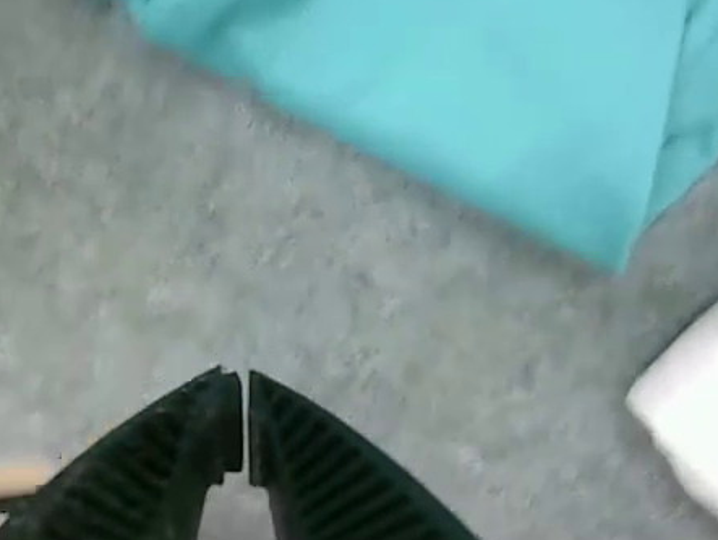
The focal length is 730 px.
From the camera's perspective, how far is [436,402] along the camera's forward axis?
232 millimetres

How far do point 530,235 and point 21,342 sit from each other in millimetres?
153

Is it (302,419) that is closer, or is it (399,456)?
(302,419)

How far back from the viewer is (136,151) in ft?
0.64

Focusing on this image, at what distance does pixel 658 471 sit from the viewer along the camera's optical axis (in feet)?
0.82

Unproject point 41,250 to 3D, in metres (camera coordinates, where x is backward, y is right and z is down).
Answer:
(-0.203, -0.090, -0.006)

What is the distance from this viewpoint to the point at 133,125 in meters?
0.19

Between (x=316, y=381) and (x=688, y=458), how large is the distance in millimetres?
106

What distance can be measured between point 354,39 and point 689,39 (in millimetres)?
83

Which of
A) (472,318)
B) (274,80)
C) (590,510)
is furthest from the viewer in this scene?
(590,510)

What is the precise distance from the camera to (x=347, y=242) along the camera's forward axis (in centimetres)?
20.9

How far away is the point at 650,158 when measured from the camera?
8.09 inches

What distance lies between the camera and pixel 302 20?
7.29 inches

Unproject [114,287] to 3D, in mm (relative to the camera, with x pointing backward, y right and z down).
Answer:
(-209, -71, 5)

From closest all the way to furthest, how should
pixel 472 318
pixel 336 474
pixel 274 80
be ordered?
pixel 336 474 → pixel 274 80 → pixel 472 318

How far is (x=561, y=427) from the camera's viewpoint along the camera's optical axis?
0.24 metres

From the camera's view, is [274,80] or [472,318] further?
[472,318]

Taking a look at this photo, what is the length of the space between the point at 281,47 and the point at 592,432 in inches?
5.98

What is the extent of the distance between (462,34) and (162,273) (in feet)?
0.34

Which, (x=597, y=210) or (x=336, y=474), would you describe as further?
(x=597, y=210)

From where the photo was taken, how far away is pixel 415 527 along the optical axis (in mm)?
95

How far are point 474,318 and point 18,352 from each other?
0.452ft

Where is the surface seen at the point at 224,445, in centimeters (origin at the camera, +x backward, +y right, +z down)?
(-12.4, -2.3, 3.0)
